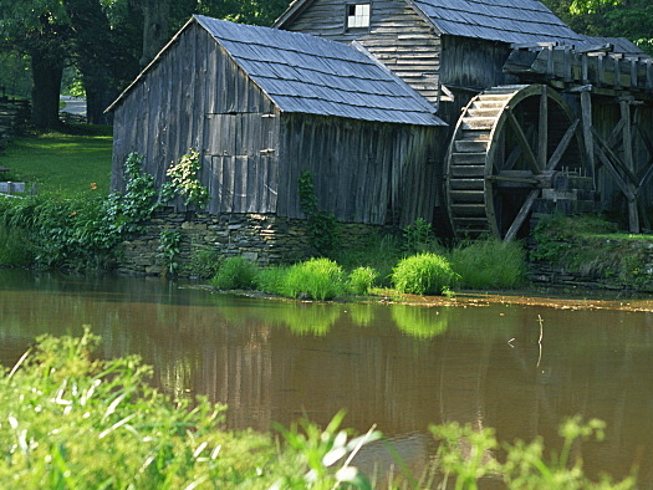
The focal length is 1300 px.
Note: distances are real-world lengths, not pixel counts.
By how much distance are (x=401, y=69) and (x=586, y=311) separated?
32.2ft

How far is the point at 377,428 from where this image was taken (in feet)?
30.9

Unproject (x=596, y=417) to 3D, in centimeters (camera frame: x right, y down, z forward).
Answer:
(209, 133, 1028)

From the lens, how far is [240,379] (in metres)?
11.5

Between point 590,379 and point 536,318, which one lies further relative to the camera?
point 536,318

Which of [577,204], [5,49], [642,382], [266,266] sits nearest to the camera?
[642,382]

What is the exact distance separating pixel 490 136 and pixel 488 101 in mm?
1012

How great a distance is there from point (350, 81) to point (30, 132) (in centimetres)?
1984

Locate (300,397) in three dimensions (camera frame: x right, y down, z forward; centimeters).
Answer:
(-22, 124, 1065)

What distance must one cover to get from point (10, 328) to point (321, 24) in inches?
633

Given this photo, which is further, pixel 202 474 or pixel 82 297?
pixel 82 297

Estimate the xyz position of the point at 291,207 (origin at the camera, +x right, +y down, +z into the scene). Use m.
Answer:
(-0.65, -0.70, 24.03)

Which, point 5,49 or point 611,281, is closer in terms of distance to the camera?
point 611,281

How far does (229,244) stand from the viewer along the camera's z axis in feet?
79.3

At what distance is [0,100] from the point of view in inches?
1713

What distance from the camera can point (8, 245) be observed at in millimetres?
25999

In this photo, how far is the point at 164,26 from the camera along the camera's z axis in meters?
36.2

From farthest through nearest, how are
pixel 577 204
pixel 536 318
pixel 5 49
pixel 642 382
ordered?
pixel 5 49
pixel 577 204
pixel 536 318
pixel 642 382

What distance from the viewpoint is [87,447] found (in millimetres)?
5180

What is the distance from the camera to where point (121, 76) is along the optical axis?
139 ft

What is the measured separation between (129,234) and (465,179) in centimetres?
674

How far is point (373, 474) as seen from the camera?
7.79 meters

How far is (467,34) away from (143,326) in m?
14.1
